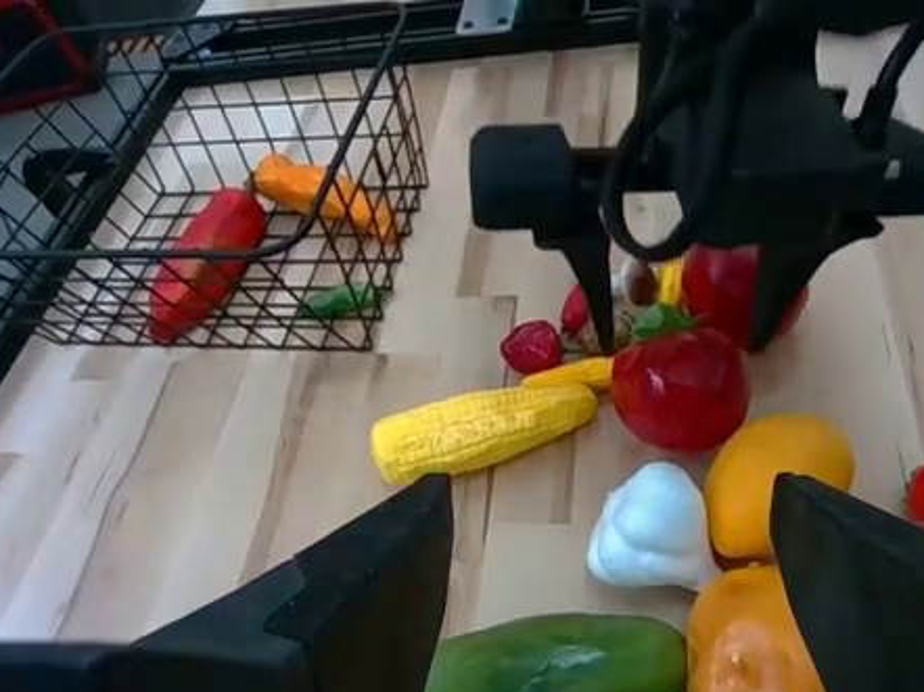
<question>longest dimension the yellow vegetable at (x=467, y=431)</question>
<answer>Probably 4.7in.</answer>
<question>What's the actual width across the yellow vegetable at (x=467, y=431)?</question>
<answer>The yellow vegetable at (x=467, y=431): about 1.5in.</answer>
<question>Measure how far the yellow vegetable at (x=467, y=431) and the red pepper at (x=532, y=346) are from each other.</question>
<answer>It's about 2.7in.</answer>
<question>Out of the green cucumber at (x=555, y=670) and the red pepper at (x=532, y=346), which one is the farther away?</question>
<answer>Farther: the red pepper</answer>
